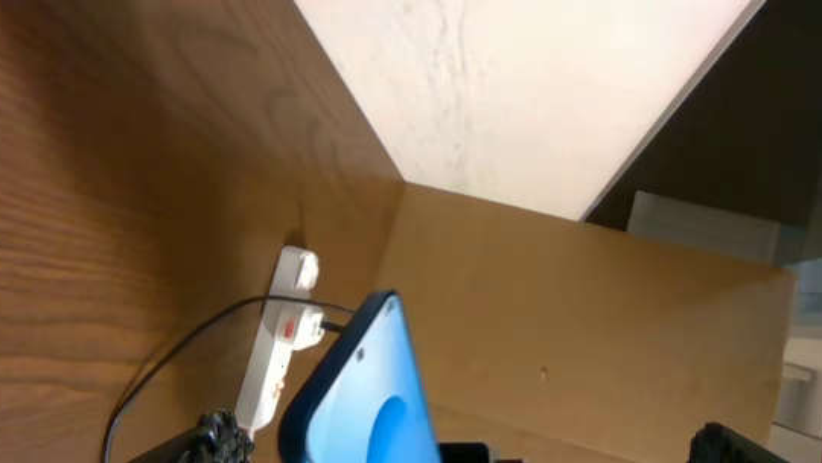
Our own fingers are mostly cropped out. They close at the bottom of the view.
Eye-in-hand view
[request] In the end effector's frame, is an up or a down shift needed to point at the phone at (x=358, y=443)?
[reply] down
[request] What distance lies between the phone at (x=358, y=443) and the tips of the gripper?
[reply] 5.6 cm
